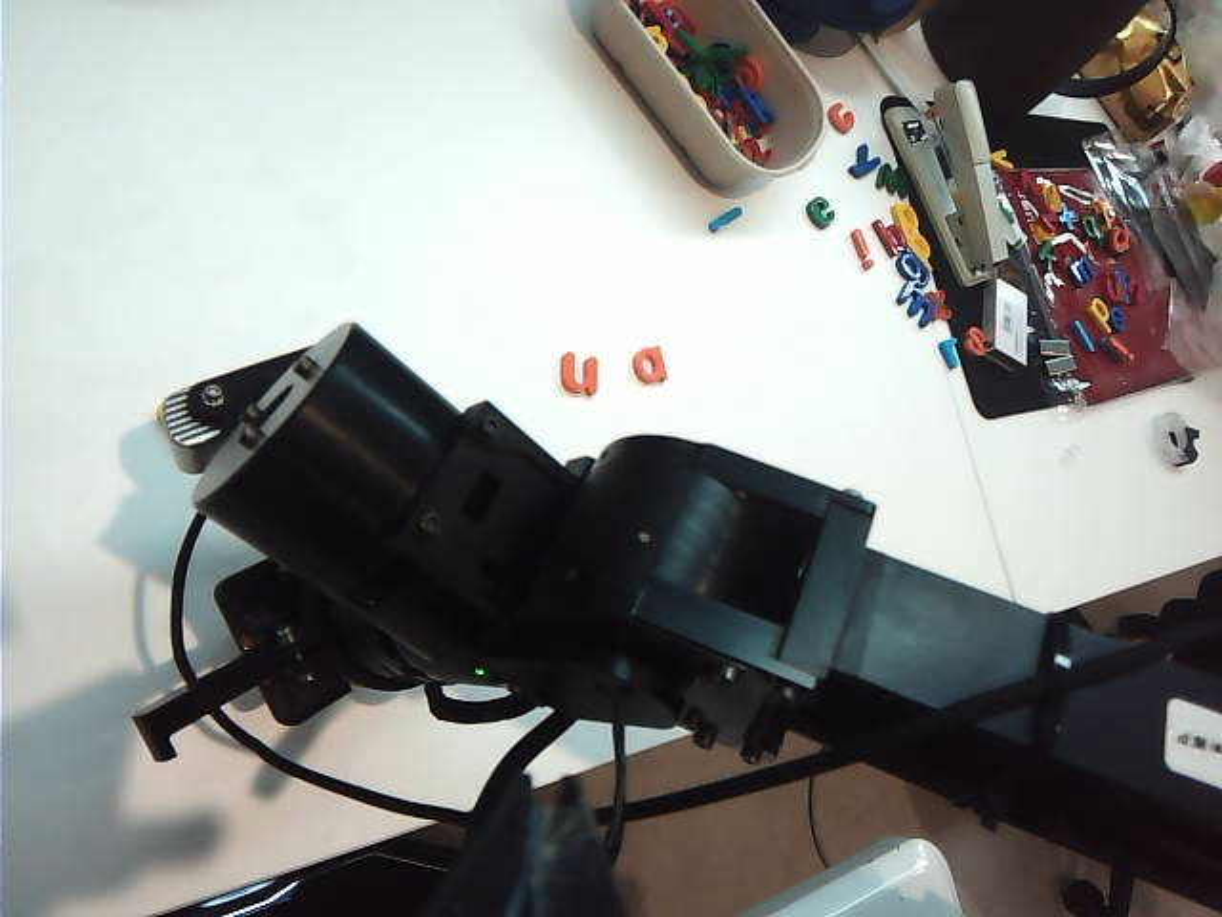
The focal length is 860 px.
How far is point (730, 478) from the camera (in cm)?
19.8
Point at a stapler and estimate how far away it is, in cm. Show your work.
Location: (944, 151)
Edges: (933, 117), (996, 273)
Size in pixels = √((996 − 933)² + (273 − 117)²) = 168 px
True size ≈ 14.0 cm
Depth = focal length × true size ÷ size in pixels = 860 × 14.0 ÷ 168 = 71.7 cm
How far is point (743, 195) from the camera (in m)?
0.627
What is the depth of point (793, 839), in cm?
136.5
